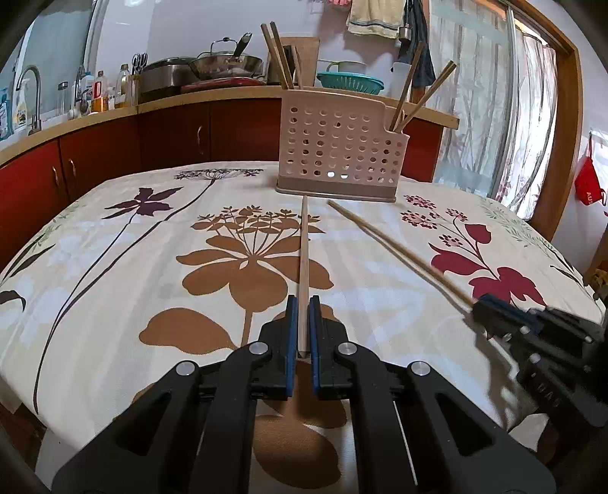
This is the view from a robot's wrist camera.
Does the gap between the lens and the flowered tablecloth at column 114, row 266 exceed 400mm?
no

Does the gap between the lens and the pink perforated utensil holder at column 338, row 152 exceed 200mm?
yes

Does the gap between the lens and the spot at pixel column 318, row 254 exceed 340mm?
no

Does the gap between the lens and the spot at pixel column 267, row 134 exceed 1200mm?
no

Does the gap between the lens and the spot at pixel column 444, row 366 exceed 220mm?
no

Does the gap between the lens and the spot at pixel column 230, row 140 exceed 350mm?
yes

